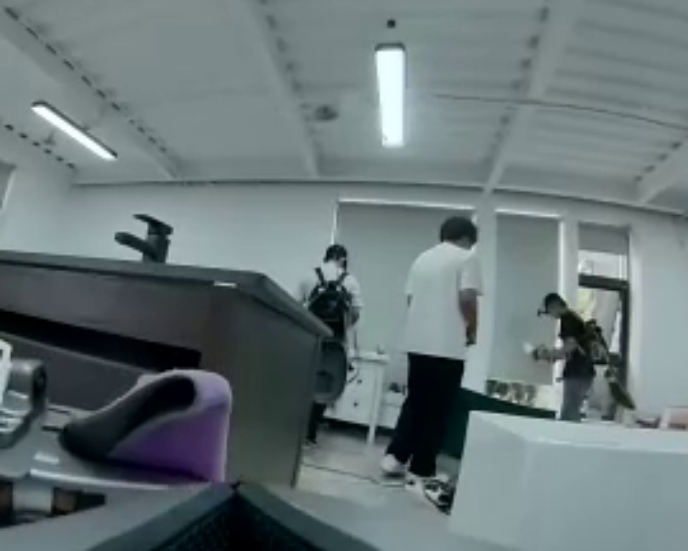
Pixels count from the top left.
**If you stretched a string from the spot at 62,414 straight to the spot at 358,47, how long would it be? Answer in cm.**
Close to 311.9 cm.

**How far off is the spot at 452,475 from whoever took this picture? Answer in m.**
It's about 2.602 m away.

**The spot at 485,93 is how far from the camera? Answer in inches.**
123.2 in or so.

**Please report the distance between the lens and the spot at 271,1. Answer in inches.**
It's roughly 90.4 in from the lens.

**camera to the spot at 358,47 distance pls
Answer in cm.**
The spot at 358,47 sits about 272.7 cm away.

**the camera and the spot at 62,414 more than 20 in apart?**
No.

